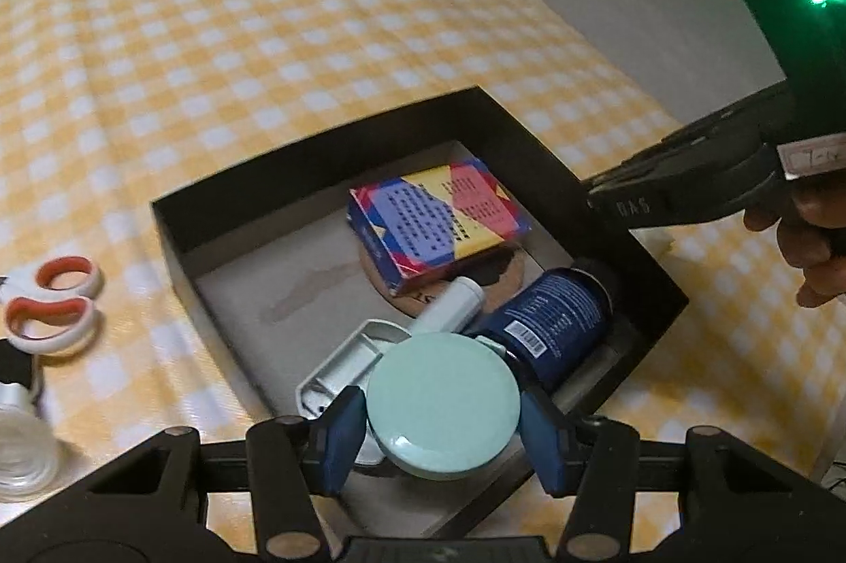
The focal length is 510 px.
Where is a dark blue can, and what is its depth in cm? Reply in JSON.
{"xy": [550, 321], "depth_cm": 23.1}
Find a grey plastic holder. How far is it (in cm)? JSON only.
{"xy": [343, 362], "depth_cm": 22.8}
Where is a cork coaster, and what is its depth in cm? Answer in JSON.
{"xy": [425, 298], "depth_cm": 27.1}
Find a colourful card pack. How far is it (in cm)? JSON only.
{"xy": [438, 219], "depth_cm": 27.6}
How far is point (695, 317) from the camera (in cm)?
33.5
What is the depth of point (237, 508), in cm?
19.2
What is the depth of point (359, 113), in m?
0.343
